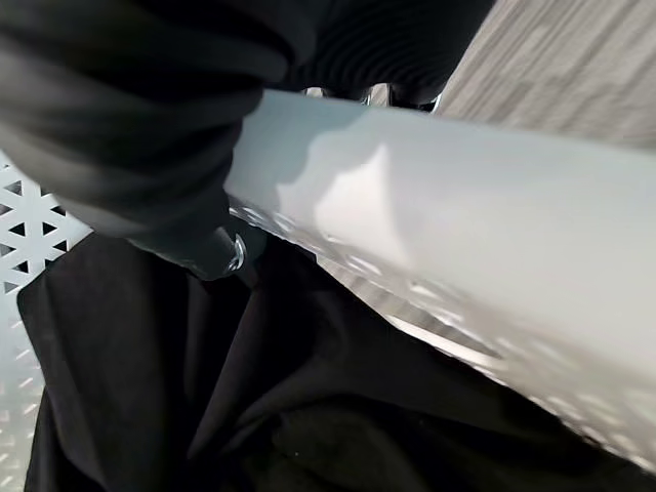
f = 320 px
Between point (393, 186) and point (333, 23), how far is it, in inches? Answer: 1.3
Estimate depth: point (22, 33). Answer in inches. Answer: 1.6
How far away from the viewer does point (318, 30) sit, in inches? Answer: 2.4
